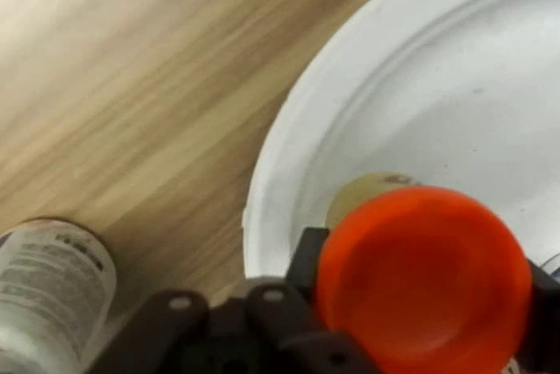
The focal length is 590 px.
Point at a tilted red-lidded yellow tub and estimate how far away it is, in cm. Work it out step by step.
Position in the image: (421, 294)
Edge pixels: (318, 266), (530, 308)
Size in the image = sqrt((530 - 318)^2 + (308 - 266)^2) = 216 px
Real size ≈ 5.1 cm
Depth = focal length * real size / size in the image = 590 * 5.1 / 216 = 13.9 cm
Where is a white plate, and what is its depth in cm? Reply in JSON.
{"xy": [545, 89], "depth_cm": 19.8}
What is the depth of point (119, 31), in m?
0.186
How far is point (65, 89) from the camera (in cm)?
19.3
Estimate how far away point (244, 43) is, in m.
0.190
